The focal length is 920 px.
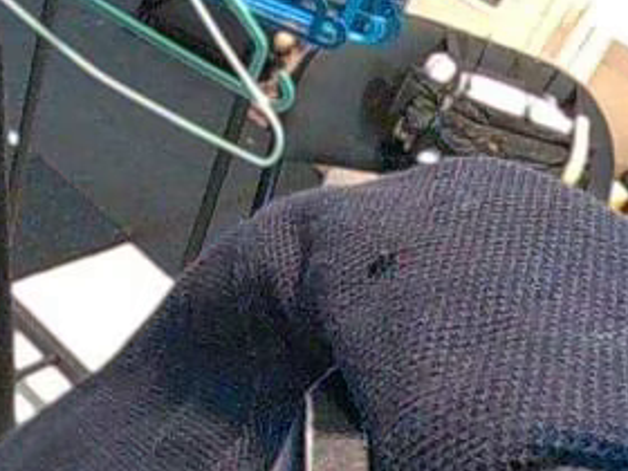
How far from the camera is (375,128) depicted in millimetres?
998

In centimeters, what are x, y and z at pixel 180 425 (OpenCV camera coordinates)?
(-1.9, 2.7, 12.9)

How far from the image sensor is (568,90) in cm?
104.4

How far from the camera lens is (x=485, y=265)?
3.70 inches

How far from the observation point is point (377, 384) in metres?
0.084

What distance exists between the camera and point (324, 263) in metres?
0.115

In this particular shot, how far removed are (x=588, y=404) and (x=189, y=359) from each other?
0.077m

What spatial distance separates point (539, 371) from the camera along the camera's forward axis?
77 millimetres

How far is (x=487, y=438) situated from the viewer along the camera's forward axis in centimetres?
7.1

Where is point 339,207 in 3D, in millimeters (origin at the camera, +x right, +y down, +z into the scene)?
(3, -4, 123)

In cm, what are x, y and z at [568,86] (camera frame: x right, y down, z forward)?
(29.4, -17.2, 104.8)

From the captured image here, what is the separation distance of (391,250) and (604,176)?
1.007m

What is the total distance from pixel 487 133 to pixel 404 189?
897 millimetres

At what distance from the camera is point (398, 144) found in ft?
3.263

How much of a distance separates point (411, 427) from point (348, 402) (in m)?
0.015

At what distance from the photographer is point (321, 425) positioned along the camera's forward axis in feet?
0.282
